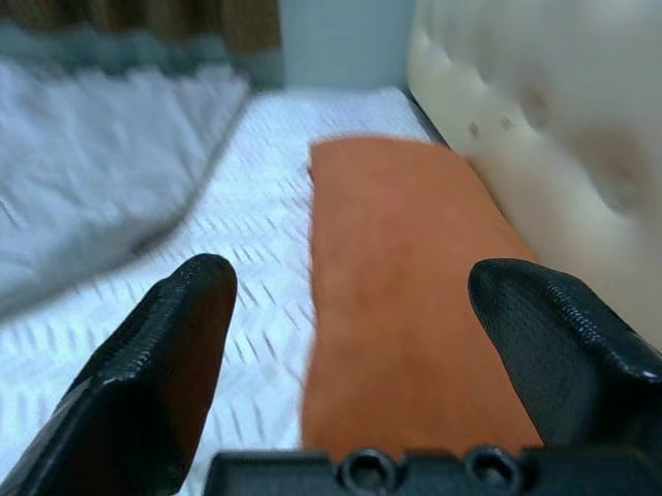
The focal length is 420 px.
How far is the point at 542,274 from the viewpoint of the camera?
8.3cm

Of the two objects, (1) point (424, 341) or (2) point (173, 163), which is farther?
(2) point (173, 163)

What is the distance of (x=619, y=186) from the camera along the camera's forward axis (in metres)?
0.336

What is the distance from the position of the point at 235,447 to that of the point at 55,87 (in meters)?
0.917

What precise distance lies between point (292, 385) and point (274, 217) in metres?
0.265

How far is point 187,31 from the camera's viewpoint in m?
0.907

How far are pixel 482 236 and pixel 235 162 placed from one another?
1.484 ft

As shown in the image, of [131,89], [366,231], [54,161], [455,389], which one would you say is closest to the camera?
[455,389]

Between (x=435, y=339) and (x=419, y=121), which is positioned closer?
(x=435, y=339)

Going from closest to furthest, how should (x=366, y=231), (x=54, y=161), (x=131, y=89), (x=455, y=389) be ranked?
(x=455, y=389) → (x=366, y=231) → (x=54, y=161) → (x=131, y=89)

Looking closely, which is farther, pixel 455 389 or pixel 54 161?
pixel 54 161

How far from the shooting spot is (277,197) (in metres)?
0.617

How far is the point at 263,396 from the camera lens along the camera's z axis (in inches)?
14.00

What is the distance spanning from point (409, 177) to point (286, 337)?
230mm

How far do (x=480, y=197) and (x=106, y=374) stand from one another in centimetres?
46.4

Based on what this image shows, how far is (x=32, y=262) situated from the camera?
41.4cm

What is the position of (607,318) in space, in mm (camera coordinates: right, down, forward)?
(45, 12, 68)

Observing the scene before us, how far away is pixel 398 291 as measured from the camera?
1.089 ft

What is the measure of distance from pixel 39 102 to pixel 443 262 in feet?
2.882

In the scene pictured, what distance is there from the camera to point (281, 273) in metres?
0.478

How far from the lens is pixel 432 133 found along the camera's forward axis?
32.40 inches

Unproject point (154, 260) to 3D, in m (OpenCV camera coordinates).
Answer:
(-0.207, 0.020, 0.491)

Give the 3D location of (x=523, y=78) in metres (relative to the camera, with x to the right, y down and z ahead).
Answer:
(0.226, -0.195, 0.488)
